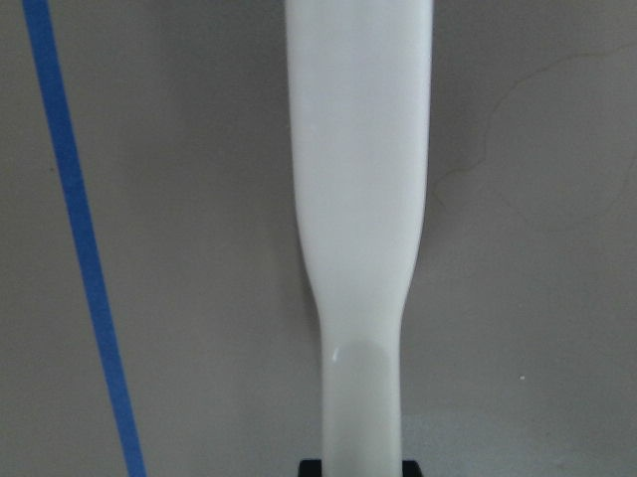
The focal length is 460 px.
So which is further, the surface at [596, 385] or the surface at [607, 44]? the surface at [596, 385]
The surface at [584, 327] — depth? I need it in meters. 0.211 meters
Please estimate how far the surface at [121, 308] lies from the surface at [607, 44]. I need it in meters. 0.232 meters
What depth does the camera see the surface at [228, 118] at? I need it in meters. 0.186 meters
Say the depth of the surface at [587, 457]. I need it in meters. 0.234 meters
